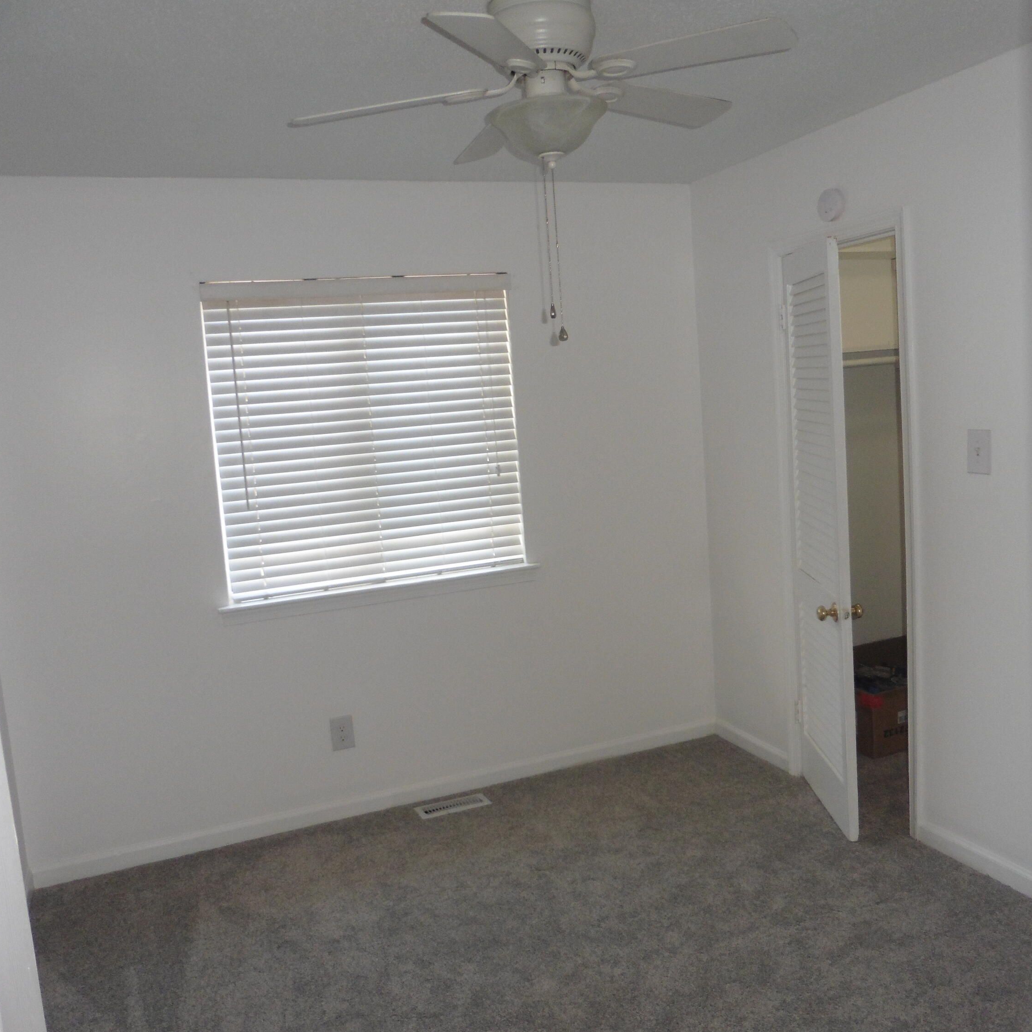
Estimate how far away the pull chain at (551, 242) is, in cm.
205.8
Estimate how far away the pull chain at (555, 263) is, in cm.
206.9
